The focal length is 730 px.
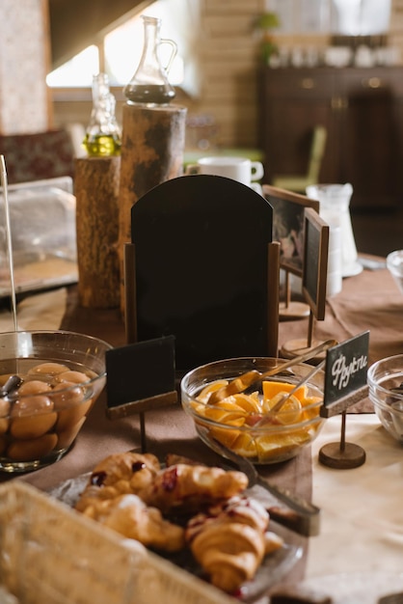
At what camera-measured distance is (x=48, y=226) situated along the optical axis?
1971 mm

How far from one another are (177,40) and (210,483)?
22.2 feet

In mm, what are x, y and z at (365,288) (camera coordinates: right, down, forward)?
(438, -35, 1941)

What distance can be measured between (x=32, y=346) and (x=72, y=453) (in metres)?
0.22

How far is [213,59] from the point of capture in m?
6.94

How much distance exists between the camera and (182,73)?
23.6ft

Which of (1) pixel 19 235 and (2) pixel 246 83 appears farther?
(2) pixel 246 83

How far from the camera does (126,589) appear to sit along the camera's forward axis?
57 cm

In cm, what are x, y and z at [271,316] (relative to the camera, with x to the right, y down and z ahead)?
(13, 3, 131)

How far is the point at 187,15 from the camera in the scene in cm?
687

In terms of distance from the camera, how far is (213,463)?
1.00 metres

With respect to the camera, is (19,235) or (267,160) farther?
(267,160)

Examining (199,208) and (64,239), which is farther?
(64,239)

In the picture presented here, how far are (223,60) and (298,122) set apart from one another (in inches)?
40.9

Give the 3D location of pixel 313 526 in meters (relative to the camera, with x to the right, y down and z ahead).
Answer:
(0.12, 0.24, 0.79)

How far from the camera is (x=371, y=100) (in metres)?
6.45

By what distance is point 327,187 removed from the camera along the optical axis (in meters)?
1.94

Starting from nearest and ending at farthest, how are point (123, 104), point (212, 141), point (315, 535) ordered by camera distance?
point (315, 535), point (123, 104), point (212, 141)

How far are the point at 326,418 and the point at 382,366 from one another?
221 mm

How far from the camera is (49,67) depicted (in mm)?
3643

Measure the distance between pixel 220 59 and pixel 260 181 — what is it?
4.22 ft

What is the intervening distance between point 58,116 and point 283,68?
227 centimetres

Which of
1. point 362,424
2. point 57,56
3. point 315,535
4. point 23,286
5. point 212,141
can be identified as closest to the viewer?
point 315,535
